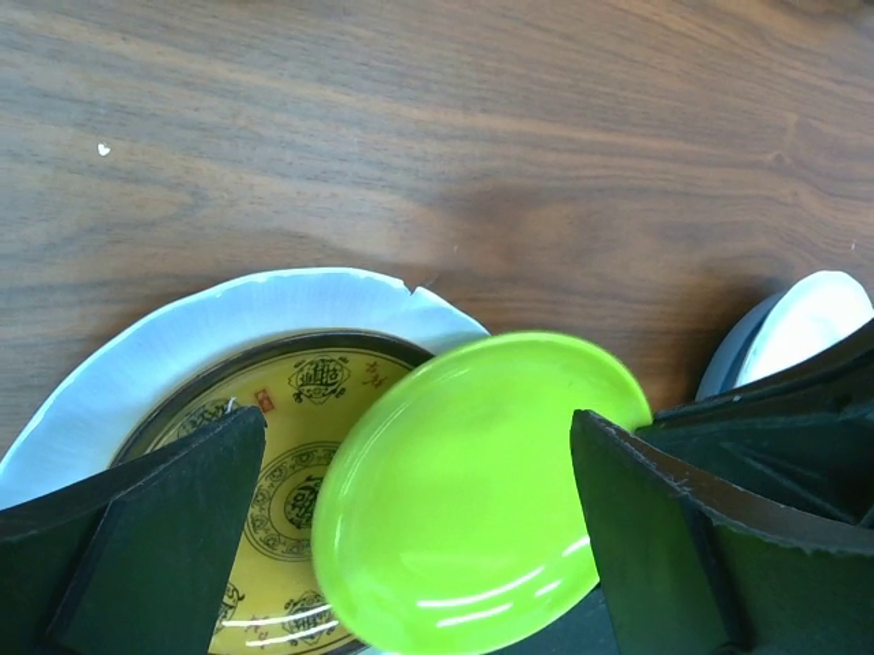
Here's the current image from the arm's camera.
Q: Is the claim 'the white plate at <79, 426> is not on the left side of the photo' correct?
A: No.
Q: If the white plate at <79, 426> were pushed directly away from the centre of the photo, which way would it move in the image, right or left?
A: Left.
